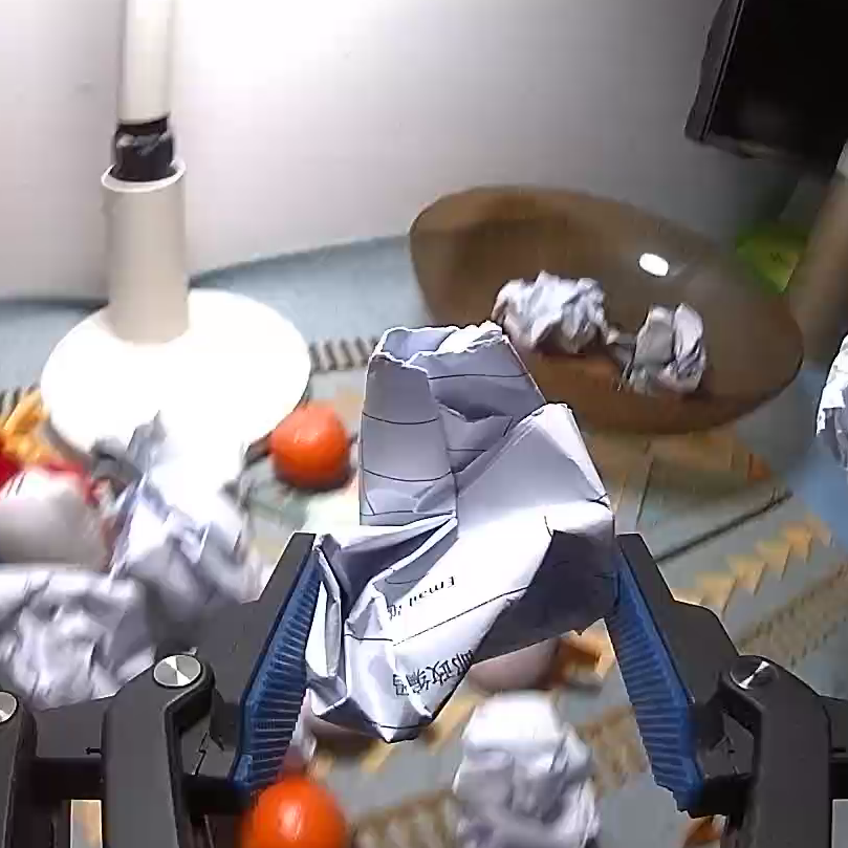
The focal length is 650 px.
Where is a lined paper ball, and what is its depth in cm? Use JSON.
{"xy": [469, 521], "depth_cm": 12.3}
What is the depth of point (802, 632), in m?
0.27
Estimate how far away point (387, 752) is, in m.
0.21
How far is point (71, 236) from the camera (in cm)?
34.4
